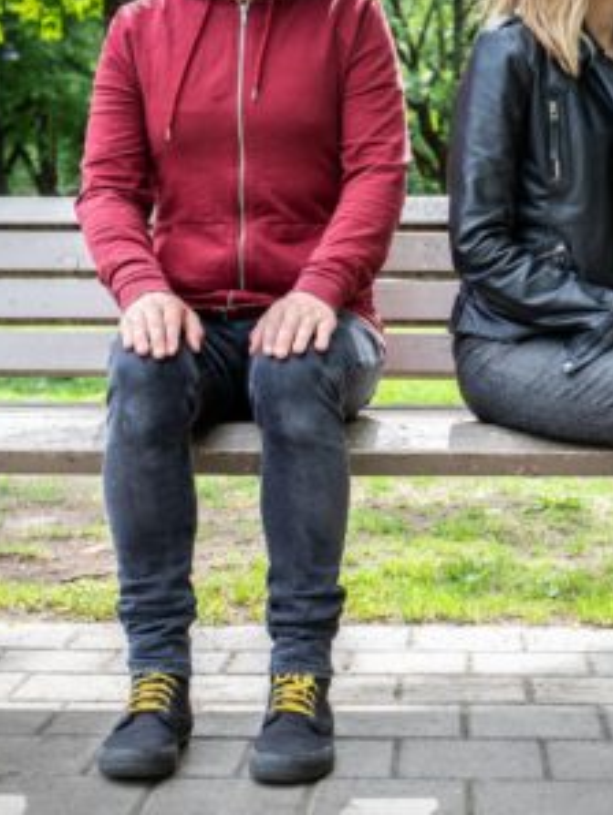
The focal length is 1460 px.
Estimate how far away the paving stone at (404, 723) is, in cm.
330.7
